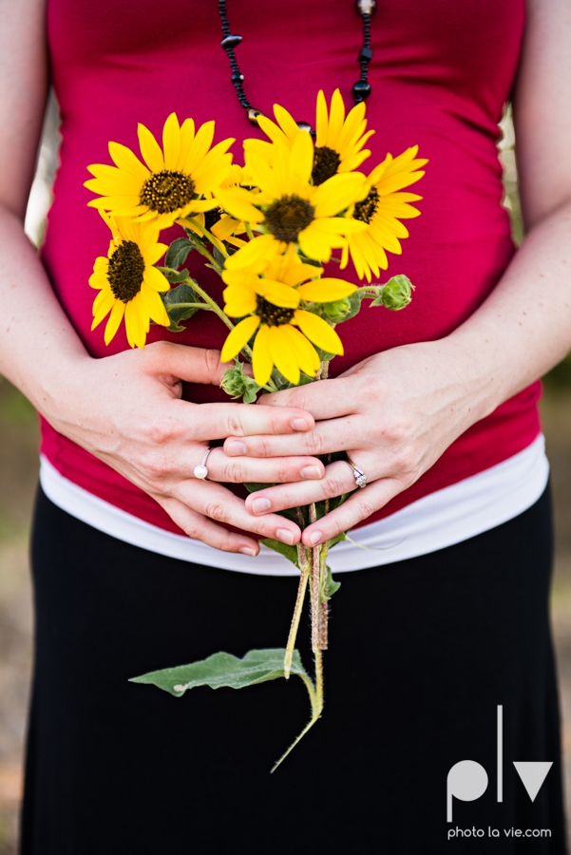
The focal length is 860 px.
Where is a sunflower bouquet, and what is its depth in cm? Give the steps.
Location: (261, 290)
Edges: (256, 119), (275, 765)
Apparent size = sqrt((275 - 256)^2 + (765 - 119)^2) = 646 px
Physical size ≈ 39.9 cm
Depth = focal length * physical size / apparent size = 860 * 39.9 / 646 = 53.1 cm
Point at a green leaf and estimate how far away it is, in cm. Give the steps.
Location: (224, 672)
Edges: (129, 681), (300, 662)
Apparent size = sqrt((300 - 129)^2 + (681 - 662)^2) = 172 px
Physical size ≈ 12.5 cm
Depth = focal length * physical size / apparent size = 860 * 12.5 / 172 = 62.5 cm
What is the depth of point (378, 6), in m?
0.695
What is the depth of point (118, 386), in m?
0.635
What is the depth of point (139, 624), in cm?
75.1
